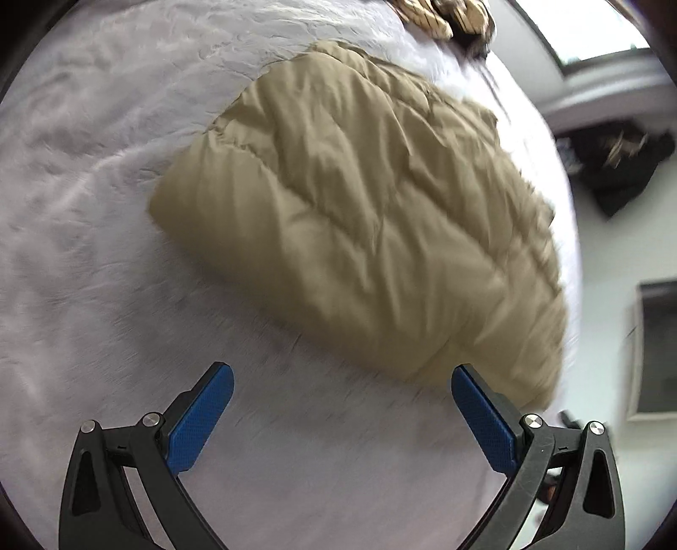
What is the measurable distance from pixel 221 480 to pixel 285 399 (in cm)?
7.4

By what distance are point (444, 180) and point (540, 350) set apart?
0.771 ft

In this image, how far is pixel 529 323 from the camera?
0.212 m

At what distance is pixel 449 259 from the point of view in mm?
156

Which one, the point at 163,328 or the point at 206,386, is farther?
the point at 163,328

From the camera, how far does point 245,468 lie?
0.130 m

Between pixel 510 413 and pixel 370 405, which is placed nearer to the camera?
pixel 510 413

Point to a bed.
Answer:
[85, 212]

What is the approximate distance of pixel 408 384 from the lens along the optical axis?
204 mm

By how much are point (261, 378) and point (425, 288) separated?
11.3 cm

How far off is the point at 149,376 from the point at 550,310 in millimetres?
394

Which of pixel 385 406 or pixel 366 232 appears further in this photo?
pixel 385 406

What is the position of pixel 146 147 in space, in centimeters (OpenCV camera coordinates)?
(-13.0, -9.4, 11.9)

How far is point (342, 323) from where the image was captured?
0.147 m

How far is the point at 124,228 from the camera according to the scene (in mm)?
112

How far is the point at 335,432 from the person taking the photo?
0.539 feet

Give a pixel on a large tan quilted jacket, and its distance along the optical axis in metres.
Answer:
(360,220), 0.138 metres

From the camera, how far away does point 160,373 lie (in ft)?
0.382

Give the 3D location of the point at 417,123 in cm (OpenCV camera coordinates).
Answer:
(5.4, -11.7, 15.2)
